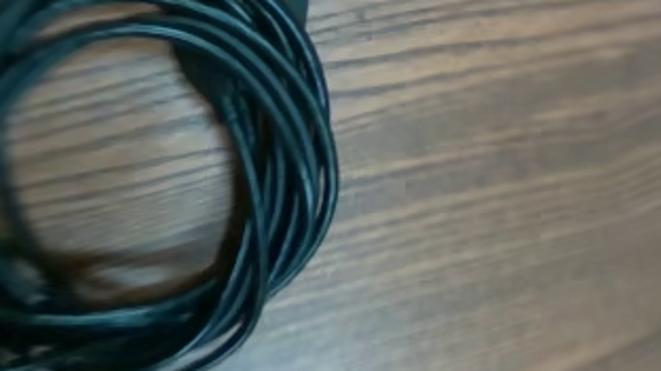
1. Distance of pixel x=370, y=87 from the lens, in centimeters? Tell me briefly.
The camera sees pixel x=370, y=87 at a depth of 23.1 cm.
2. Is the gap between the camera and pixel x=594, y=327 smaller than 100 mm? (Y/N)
N
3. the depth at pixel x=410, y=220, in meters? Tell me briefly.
Pixel x=410, y=220 lies at roughly 0.242 m from the camera.
